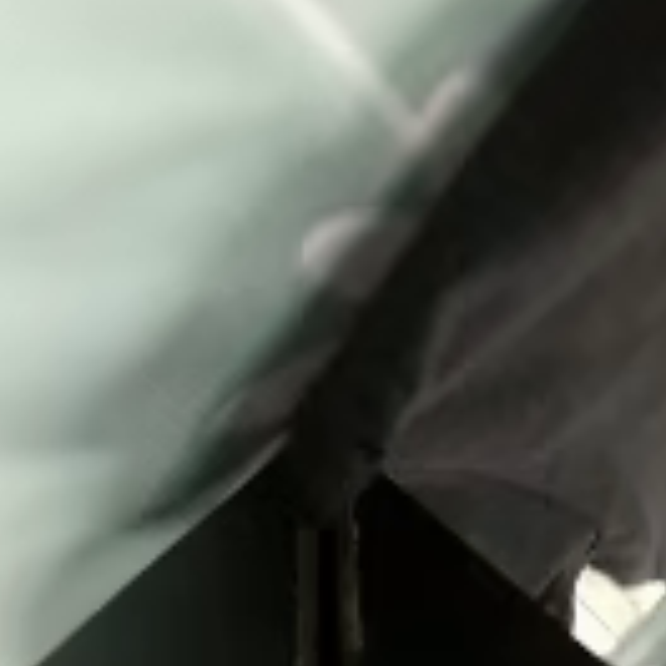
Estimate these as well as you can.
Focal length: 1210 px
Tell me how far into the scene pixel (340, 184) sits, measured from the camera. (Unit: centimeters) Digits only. 13.9
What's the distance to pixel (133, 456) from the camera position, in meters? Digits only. 0.152
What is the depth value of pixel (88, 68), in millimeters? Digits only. 102
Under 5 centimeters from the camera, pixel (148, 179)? no
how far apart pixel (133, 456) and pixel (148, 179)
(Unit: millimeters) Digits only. 47
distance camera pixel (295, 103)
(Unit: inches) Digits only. 4.9
